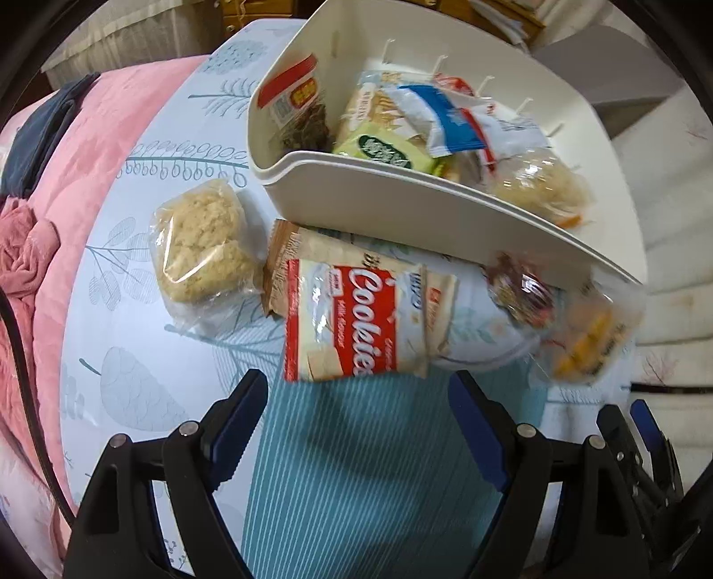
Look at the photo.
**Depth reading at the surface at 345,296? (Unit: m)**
It's 0.150 metres away.

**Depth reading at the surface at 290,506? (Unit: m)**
It's 0.152 metres away.

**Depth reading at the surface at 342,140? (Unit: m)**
It's 0.170 metres away.

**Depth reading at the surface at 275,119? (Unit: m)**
It's 0.118 metres away.

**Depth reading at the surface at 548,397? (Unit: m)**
It's 0.198 metres away.

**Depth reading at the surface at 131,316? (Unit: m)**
It's 0.152 metres away.

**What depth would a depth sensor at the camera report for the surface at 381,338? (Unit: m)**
Roughly 0.150 metres from the viewpoint.

